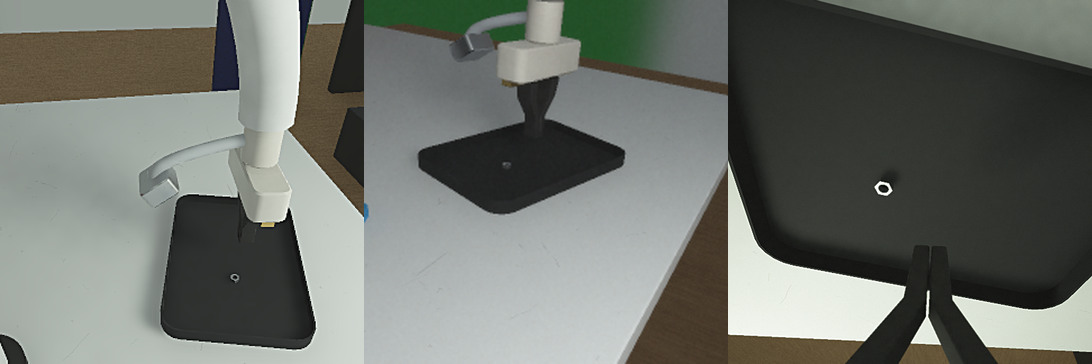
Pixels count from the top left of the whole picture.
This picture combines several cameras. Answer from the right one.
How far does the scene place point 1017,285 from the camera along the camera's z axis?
191 mm

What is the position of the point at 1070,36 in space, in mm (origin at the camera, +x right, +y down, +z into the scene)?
(69, -63, 95)

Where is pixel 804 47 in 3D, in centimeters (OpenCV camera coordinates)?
(-4.8, -6.2, 11.3)

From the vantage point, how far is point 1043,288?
0.617ft

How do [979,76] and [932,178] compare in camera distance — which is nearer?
[979,76]

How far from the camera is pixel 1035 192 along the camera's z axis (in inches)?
5.41

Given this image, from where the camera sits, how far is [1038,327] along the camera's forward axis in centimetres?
22.9

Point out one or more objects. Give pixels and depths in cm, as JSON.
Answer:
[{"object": "nut", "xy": [882, 189], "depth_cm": 15.1}, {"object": "tray", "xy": [943, 141], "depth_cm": 12.8}]

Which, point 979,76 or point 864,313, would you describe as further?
point 864,313

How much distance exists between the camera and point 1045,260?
169 mm

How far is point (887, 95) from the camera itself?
0.119 metres

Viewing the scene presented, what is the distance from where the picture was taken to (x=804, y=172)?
155 mm

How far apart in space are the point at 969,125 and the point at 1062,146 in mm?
52

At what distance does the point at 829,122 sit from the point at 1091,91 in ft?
0.436

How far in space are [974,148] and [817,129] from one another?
0.089m

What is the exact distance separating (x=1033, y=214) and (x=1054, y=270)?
0.211 ft

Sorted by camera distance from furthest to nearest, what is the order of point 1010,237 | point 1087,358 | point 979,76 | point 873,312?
point 1087,358 → point 873,312 → point 1010,237 → point 979,76
